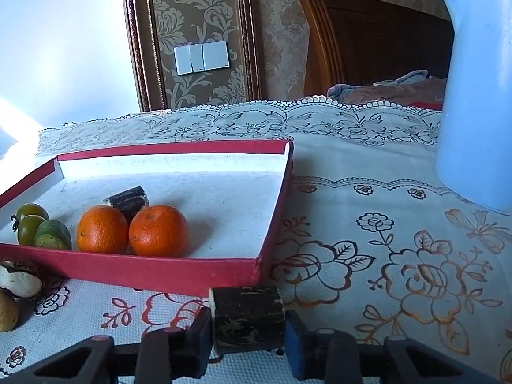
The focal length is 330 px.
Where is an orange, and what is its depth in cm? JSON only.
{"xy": [158, 228], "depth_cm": 21.3}
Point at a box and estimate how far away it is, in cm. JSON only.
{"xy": [229, 186], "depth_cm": 31.5}
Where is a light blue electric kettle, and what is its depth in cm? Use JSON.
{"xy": [503, 139], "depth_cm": 22.1}
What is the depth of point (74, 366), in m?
0.07
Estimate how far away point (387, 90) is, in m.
1.00
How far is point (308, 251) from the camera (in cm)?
22.5
